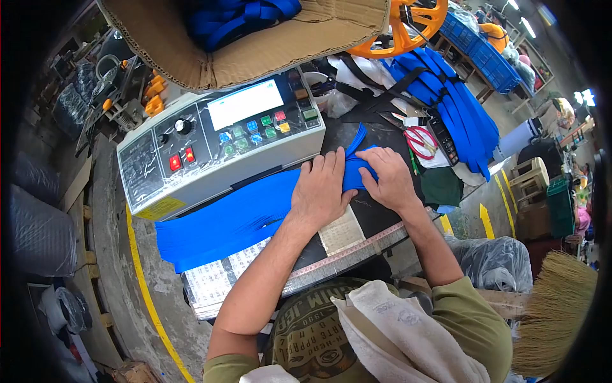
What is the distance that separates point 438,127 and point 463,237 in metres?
1.085

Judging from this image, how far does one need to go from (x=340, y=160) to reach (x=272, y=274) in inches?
10.04

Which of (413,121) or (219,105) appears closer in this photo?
(219,105)

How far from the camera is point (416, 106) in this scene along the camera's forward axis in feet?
1.469

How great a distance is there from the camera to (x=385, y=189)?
0.360m

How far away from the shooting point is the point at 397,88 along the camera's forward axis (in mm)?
461

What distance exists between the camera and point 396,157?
14.45 inches

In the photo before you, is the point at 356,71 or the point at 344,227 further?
the point at 356,71

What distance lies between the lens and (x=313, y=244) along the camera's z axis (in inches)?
15.29

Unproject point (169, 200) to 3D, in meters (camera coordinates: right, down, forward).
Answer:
(-0.255, 0.000, 0.288)

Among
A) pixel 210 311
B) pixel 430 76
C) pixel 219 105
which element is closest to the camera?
pixel 219 105

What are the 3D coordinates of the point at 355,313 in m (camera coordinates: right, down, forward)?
(0.066, 0.160, 0.237)

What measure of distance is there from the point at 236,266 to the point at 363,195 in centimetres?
31.1

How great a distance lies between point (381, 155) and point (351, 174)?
3.01 inches

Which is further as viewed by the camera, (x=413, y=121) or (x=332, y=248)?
(x=413, y=121)

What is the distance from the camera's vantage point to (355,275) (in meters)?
0.488

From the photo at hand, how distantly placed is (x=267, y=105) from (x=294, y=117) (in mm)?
50

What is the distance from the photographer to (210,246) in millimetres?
342

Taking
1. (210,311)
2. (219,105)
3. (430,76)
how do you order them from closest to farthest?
1. (219,105)
2. (210,311)
3. (430,76)

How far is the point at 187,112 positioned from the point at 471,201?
1.677 metres

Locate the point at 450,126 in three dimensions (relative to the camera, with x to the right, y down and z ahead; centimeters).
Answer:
(38.5, -20.1, 40.2)

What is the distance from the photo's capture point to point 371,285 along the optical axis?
246mm

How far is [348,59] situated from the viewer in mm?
481
